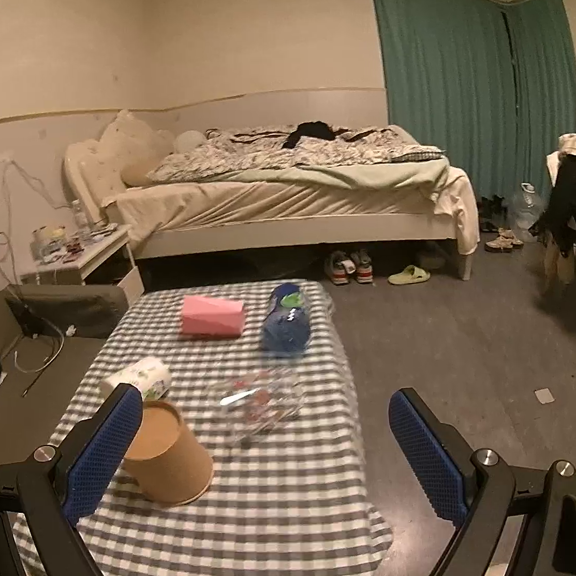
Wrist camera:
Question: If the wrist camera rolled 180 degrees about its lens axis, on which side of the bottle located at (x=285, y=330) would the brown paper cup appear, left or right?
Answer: right

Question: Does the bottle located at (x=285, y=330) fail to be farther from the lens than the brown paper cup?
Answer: no

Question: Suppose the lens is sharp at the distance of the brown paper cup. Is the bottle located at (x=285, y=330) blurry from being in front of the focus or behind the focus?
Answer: behind the focus

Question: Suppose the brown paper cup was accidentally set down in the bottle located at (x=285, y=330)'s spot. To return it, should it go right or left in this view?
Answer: left

